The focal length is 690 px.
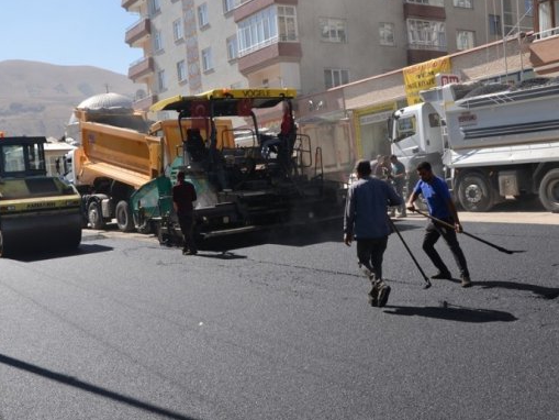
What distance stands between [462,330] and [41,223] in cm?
1100

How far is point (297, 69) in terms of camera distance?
34214 mm

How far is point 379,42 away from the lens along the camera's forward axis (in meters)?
36.9

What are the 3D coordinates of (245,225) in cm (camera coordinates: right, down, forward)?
(-68, 32, 1384)

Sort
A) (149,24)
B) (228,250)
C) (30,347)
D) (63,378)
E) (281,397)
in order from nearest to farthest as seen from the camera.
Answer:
1. (281,397)
2. (63,378)
3. (30,347)
4. (228,250)
5. (149,24)

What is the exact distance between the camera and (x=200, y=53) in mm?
42172

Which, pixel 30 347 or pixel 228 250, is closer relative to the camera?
pixel 30 347

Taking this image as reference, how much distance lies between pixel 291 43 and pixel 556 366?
98.8ft

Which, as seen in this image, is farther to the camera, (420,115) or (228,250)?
(420,115)

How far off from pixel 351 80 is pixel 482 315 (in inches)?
1204

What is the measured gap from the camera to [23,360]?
639cm

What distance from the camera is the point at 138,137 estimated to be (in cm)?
1680

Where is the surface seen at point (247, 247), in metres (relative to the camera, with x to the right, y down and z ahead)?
(-0.60, 0.72, 13.12)

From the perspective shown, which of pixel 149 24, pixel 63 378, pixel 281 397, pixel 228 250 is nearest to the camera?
pixel 281 397

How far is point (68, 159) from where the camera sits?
21.1 meters

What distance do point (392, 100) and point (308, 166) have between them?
1437cm

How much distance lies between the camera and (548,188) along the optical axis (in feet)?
46.3

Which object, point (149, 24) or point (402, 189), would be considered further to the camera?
point (149, 24)

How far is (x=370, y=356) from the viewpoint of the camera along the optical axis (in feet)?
18.4

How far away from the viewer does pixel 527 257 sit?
9.28m

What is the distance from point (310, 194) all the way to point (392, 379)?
364 inches

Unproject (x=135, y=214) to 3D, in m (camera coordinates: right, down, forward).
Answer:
(-3.43, 0.12, 16.53)

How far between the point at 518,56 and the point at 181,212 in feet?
48.9
